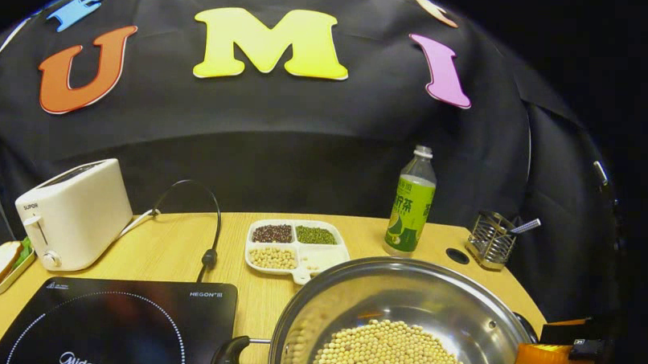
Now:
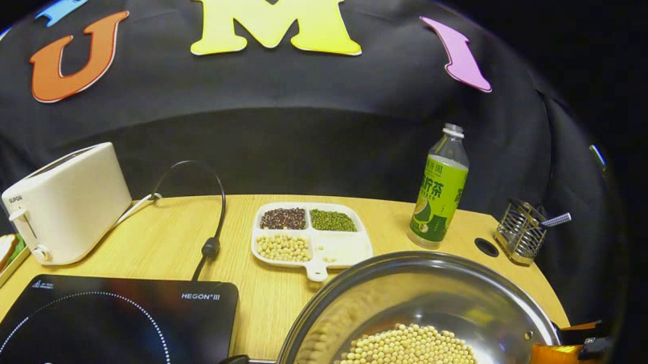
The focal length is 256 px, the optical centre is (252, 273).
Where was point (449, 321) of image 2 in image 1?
[417, 316]
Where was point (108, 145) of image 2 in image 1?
[115, 161]
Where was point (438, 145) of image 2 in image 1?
[409, 166]
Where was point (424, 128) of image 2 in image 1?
[402, 148]
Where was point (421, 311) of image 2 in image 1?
[389, 306]
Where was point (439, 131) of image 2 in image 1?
[411, 152]
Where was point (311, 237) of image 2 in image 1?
[297, 249]
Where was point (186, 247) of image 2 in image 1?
[187, 257]
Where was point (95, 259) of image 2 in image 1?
[101, 266]
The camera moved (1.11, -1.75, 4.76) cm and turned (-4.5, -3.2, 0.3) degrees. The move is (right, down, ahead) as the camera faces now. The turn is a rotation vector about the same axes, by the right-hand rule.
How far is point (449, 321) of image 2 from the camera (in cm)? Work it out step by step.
In image 1: (417, 316)
Lens distortion: too large to triangulate
Estimated depth ≈ 19.9 cm
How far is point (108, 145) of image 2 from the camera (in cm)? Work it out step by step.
In image 1: (115, 161)
Lens distortion: too large to triangulate
Estimated depth ≈ 36.6 cm
